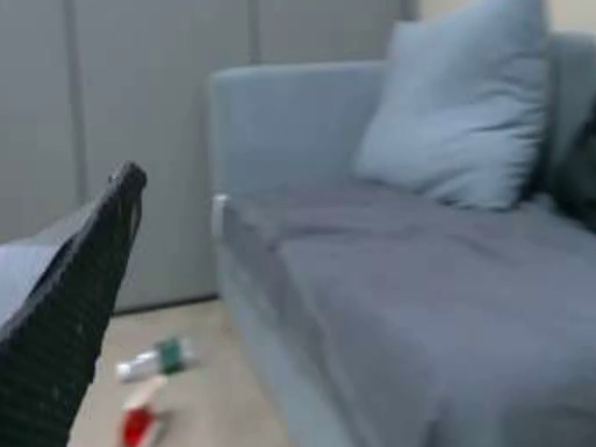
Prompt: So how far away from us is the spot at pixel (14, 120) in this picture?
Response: Roughly 176.0 cm from the viewpoint.

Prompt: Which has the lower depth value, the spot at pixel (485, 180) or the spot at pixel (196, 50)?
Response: The spot at pixel (485, 180) sits closer.

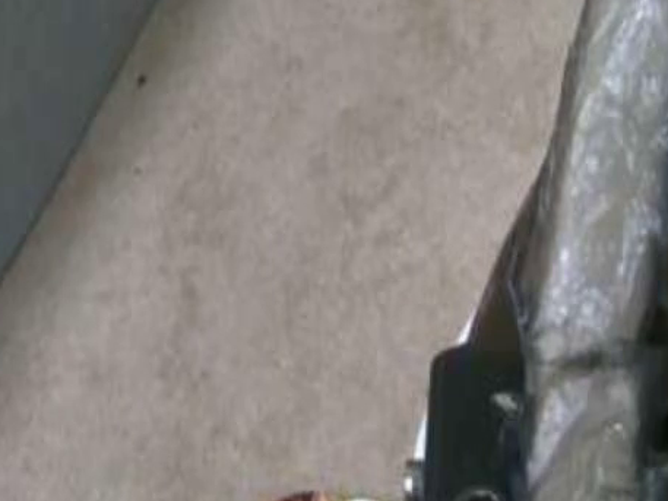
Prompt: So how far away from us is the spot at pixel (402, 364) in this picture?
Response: Roughly 55.3 cm from the viewpoint.

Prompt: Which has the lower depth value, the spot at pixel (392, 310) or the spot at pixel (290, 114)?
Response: The spot at pixel (392, 310) sits closer.

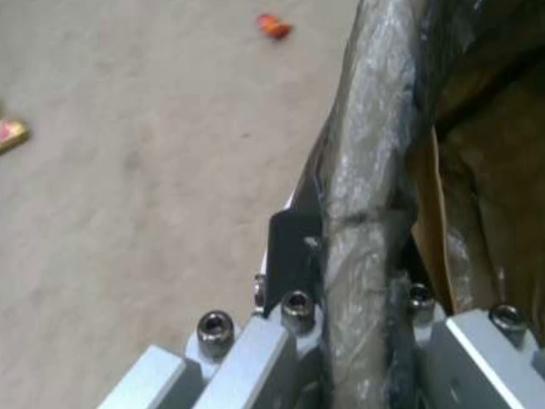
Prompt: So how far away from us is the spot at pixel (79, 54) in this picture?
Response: Roughly 77.0 cm from the viewpoint.

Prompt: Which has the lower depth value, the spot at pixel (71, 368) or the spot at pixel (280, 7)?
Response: The spot at pixel (71, 368) sits closer.

